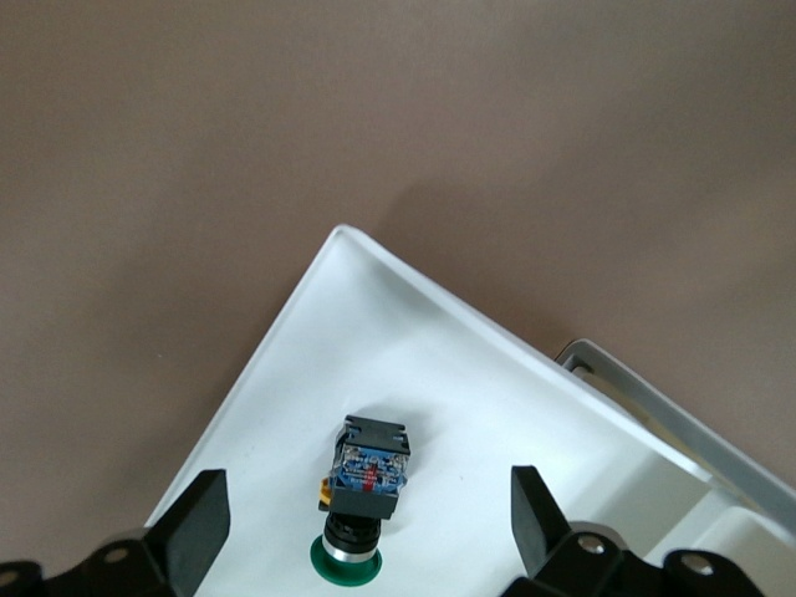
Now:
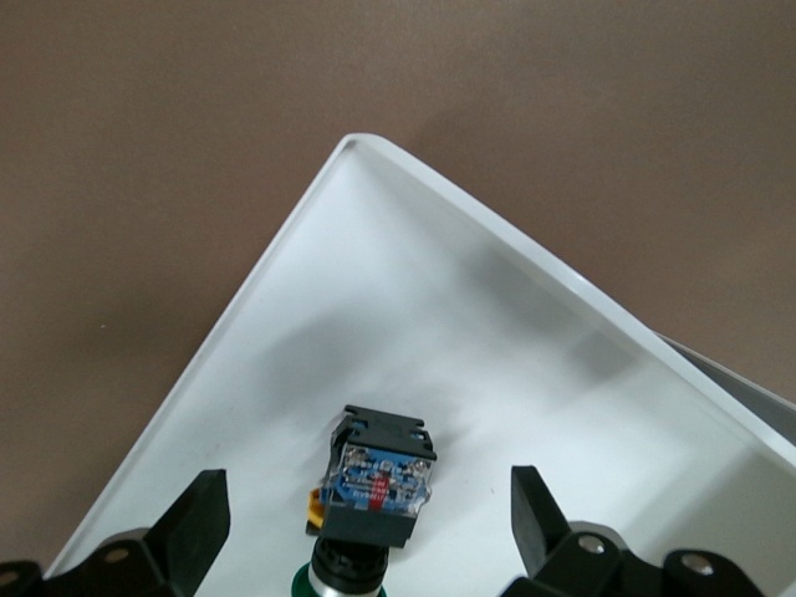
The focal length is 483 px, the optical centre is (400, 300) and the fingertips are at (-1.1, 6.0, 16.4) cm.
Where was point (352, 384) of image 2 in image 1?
[350, 400]
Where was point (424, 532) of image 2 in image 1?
[410, 510]
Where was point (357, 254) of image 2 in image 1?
[349, 307]
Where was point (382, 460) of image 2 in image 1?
[370, 456]
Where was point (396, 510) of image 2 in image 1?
[382, 492]
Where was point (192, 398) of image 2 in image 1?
[233, 414]
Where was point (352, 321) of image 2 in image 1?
[347, 355]
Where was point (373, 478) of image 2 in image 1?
[365, 468]
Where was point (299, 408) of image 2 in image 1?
[310, 419]
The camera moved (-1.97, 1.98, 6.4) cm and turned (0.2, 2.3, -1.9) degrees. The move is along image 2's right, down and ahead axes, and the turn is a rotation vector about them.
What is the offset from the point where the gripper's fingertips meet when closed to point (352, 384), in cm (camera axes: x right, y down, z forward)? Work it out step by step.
Match in image 1: (350, 400)
Lens distortion: small
With the camera's turn undone = (350, 400) rotated by (-0.2, -2.3, 1.9) degrees = (327, 400)
Disparity in x = 327 - 352 = -25 px
Pixels from centre = 327 - 400 = -73 px
Depth = (focal length * move right - pixels from centre * move ahead) / disparity = (483 * (-1.97) - (-73) * 6.4) / (-25) = (-951.51 - (-467.2)) / (-25) = -484.31 / (-25) = 19.4 cm
Right of the camera = (x - centre x) * depth / focal length = (352 - 400) * 19.4 / 483 = -1.9 cm
Down from the camera = (y - centre y) * depth / focal length = (384 - 300) * 19.4 / 483 = 3.4 cm
Offset = (right, down, depth) - fingertips = (-1.9, 3.4, 19.4) - (-1.1, 6.0, 16.4) = (-0.8, -2.6, 3.0) cm
Would closing now pinch that exact spot? no
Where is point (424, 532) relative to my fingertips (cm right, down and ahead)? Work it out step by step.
Match in image 1: (410, 510)
Lens distortion: small
With the camera's turn undone = (410, 510) rotated by (-0.2, -2.3, 1.9) degrees = (384, 512)
Disparity in x = 384 - 424 = -40 px
Pixels from centre = 384 - 400 = -16 px
Depth = (focal length * move right - pixels from centre * move ahead) / disparity = (483 * (-1.97) - (-16) * 6.4) / (-40) = (-951.51 - (-102.4)) / (-40) = -849.11 / (-40) = 21.2 cm
Right of the camera = (x - centre x) * depth / focal length = (424 - 400) * 21.2 / 483 = 1.1 cm
Down from the camera = (y - centre y) * depth / focal length = (532 - 300) * 21.2 / 483 = 10.2 cm
Offset = (right, down, depth) - fingertips = (1.1, 10.2, 21.2) - (-1.1, 6.0, 16.4) = (2.2, 4.2, 4.8) cm
Would closing now pinch that exact spot? no
